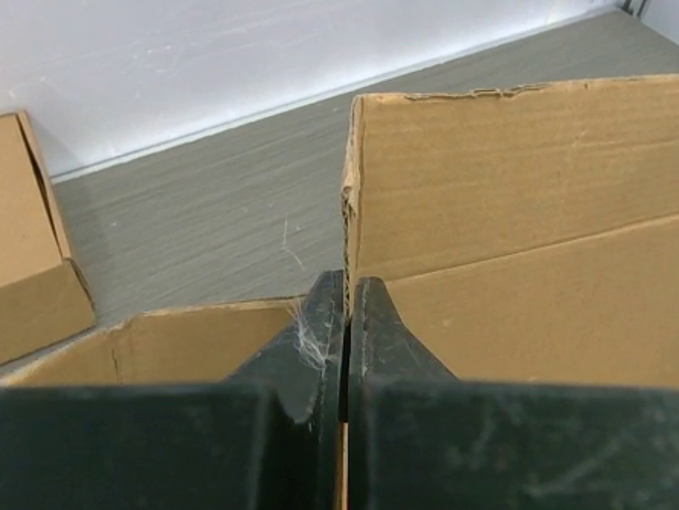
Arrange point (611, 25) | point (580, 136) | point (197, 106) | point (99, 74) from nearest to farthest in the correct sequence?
point (580, 136), point (99, 74), point (197, 106), point (611, 25)

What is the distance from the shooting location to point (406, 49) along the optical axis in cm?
65.4

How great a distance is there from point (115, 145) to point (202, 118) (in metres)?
0.086

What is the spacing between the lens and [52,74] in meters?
0.488

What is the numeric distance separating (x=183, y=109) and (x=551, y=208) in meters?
0.451

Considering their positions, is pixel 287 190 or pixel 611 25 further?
pixel 611 25

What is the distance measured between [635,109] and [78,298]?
0.369 metres

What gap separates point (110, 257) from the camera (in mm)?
479

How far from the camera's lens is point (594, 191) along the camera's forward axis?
0.204m

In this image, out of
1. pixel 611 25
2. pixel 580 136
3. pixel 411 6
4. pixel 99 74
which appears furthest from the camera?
pixel 611 25

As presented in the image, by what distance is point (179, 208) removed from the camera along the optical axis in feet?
1.686

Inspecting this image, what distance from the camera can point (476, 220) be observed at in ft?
0.611

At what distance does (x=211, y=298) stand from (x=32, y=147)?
18.6 cm

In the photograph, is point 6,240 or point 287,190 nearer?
point 6,240

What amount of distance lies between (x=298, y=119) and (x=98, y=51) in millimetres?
193

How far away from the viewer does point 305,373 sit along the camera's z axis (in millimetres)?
88

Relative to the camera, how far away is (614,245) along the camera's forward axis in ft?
0.749

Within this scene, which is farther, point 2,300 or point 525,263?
point 2,300

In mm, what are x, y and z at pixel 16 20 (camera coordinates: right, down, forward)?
(-246, -178, 445)

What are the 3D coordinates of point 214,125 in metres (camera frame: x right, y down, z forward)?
(-0.123, -0.127, 0.583)

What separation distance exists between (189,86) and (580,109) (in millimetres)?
451

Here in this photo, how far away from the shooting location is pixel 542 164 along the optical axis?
0.185 metres

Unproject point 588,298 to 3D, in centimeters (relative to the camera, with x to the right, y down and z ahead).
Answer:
(10.1, 1.8, 24.2)
